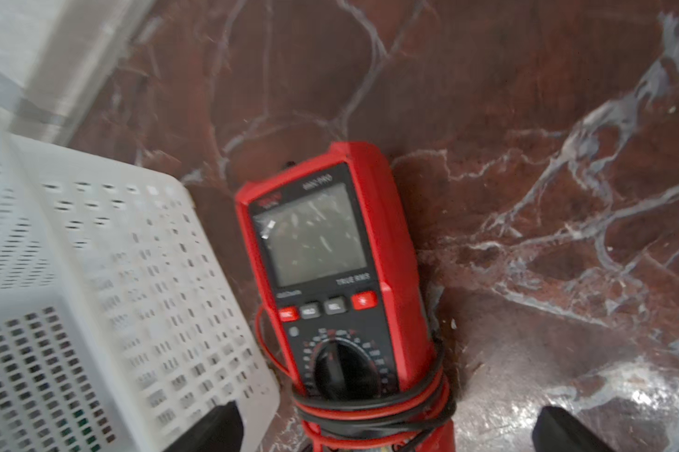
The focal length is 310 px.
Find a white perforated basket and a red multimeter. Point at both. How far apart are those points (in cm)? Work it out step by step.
White perforated basket: pixel (103, 344), depth ≈ 14.2 cm
Red multimeter: pixel (323, 218), depth ≈ 14.8 cm
Gap in the image plane ≈ 11.2 cm
Depth gap = 14.8 − 14.2 = 0.6 cm
Distance = √(gap in the image plane² + depth gap²) = √(11.2² + 0.6²) = 11.2 cm
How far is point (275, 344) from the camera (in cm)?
24.3
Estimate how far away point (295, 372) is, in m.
0.169
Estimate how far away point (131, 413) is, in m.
0.142
